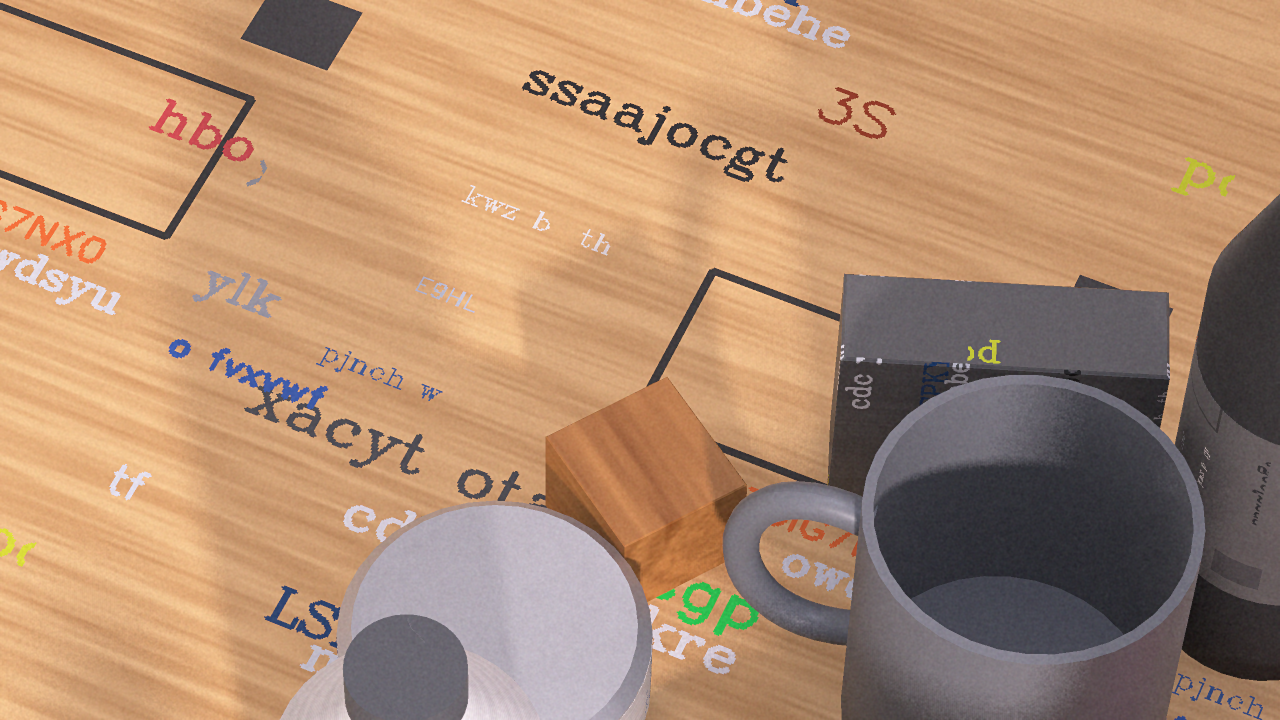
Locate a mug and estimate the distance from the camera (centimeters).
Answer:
(1000,559), 129.9 centimeters

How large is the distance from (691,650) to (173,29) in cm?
26.6

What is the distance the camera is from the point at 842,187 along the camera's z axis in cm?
138.6

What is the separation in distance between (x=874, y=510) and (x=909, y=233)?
17.4cm

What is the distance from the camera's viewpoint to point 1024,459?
1257mm

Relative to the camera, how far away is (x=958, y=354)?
1.262 m

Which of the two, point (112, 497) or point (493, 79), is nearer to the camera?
point (112, 497)

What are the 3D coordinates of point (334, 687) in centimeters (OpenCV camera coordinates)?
(-7.5, 8.0, 114.9)

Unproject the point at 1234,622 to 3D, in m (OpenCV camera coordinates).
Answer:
(0.161, 0.071, 1.272)

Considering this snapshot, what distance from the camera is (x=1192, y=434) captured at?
1230 millimetres

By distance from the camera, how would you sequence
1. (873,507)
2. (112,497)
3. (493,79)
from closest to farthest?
1. (873,507)
2. (112,497)
3. (493,79)

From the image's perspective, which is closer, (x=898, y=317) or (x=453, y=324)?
(x=898, y=317)

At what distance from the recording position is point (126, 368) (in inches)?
52.95

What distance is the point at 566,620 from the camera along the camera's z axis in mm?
1259

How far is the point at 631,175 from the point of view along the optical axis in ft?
4.551

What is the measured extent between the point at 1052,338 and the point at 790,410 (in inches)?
4.09

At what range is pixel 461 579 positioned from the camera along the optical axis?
1.266m

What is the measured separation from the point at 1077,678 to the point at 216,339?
298mm
